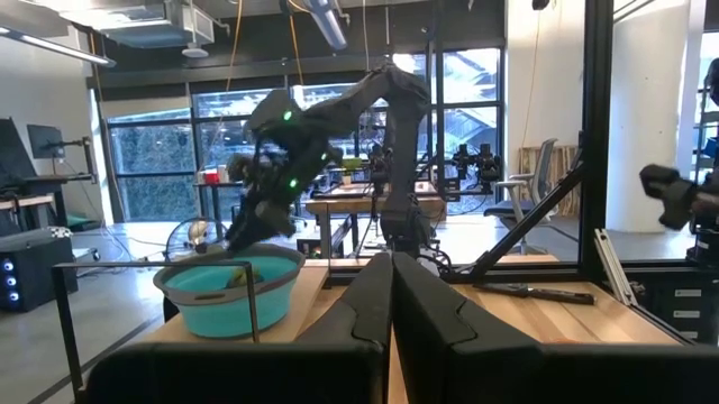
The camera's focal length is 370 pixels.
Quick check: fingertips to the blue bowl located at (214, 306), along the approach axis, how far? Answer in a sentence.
Projected onto the approach axis, the distance from the fingertips to the blue bowl located at (214, 306) comes to 10.1in.
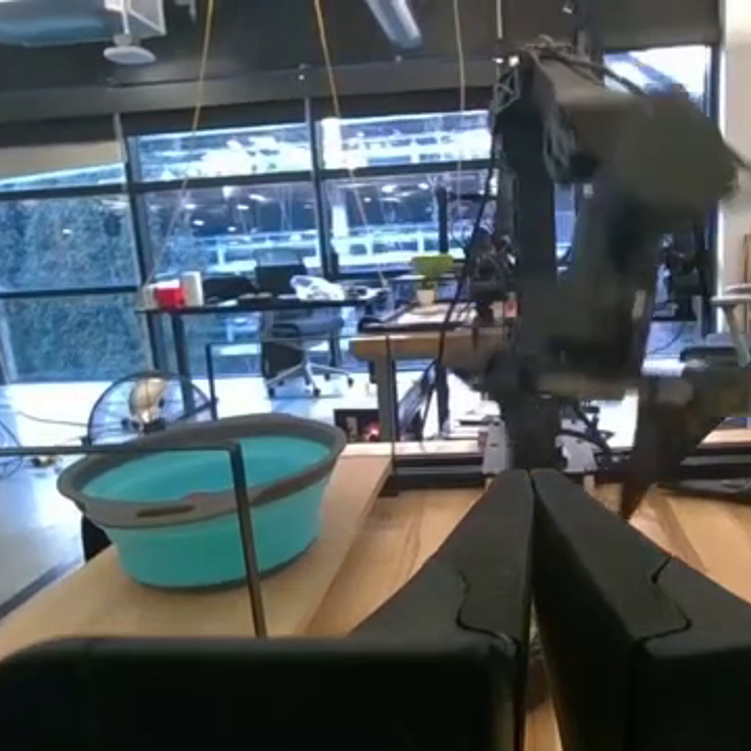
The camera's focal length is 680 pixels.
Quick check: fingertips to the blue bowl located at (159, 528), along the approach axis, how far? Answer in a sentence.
Projected onto the approach axis, the distance from the fingertips to the blue bowl located at (159, 528) comes to 10.2in.
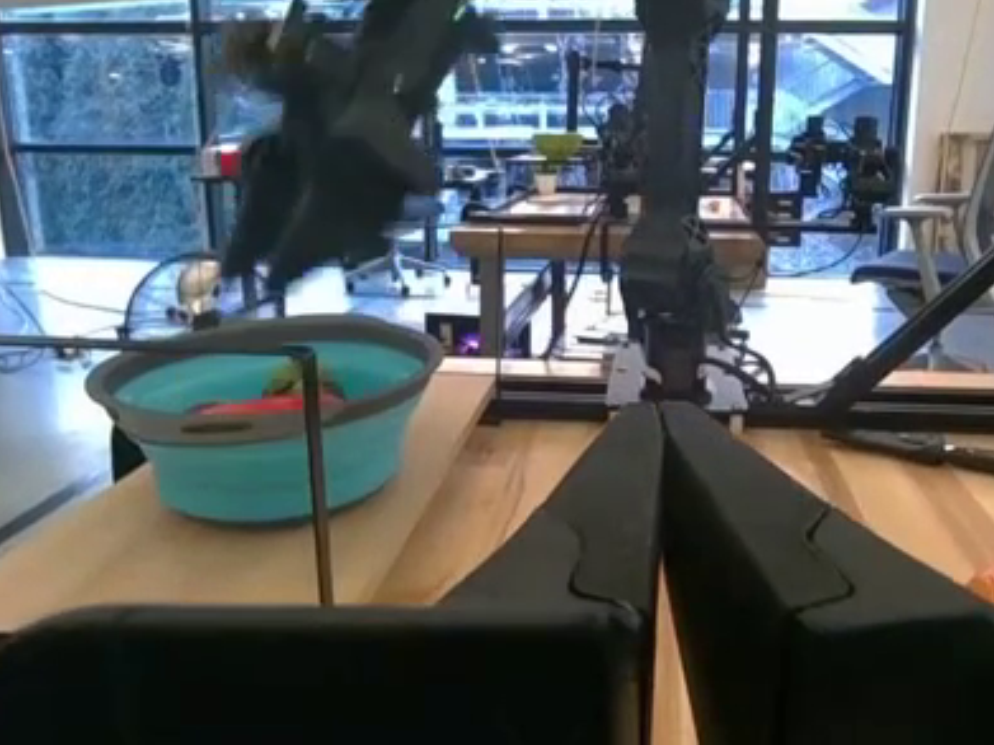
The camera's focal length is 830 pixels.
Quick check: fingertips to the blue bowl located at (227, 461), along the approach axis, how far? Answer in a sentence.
Projected onto the approach axis, the distance from the fingertips to the blue bowl located at (227, 461) comes to 10.4in.
